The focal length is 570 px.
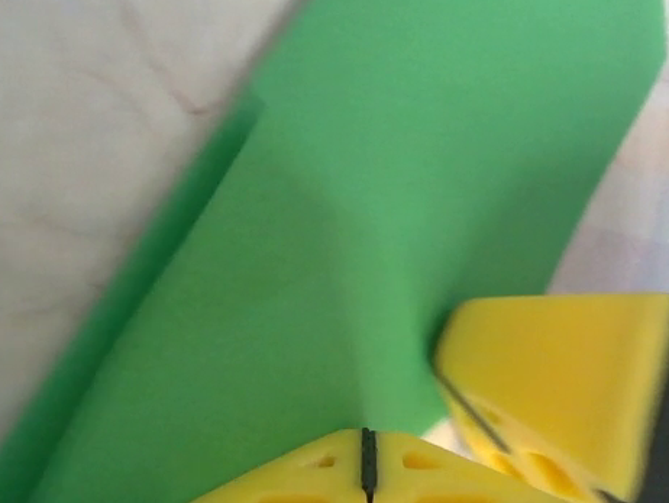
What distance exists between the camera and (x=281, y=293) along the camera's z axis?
7.8 centimetres

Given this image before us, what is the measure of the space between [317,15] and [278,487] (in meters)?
0.062

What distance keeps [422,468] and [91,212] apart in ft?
0.171

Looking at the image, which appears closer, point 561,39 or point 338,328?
point 338,328

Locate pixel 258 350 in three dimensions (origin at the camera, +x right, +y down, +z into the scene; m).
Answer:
(-0.010, 0.013, 0.077)

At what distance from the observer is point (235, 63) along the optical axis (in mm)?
69

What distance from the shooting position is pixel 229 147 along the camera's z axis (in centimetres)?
7.1

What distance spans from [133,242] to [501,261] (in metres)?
0.081

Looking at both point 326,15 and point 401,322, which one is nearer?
point 326,15

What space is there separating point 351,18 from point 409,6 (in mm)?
12

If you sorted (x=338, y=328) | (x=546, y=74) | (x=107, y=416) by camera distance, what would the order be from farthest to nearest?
(x=546, y=74) → (x=338, y=328) → (x=107, y=416)

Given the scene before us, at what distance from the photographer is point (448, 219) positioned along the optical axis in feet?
0.340

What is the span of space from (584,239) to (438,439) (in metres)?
0.071

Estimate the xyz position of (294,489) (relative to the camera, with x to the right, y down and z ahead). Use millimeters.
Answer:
(-5, 30, 72)

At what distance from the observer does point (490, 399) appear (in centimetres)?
9.5

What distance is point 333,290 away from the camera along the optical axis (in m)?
0.085

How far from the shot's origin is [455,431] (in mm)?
122

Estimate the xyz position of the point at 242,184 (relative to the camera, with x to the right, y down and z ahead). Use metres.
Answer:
(-0.011, -0.008, 0.072)

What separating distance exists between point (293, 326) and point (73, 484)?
32mm

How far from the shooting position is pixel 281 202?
0.251 ft

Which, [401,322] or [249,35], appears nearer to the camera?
[249,35]

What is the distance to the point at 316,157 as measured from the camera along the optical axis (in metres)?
0.079

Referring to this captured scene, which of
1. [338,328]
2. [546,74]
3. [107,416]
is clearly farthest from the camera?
[546,74]
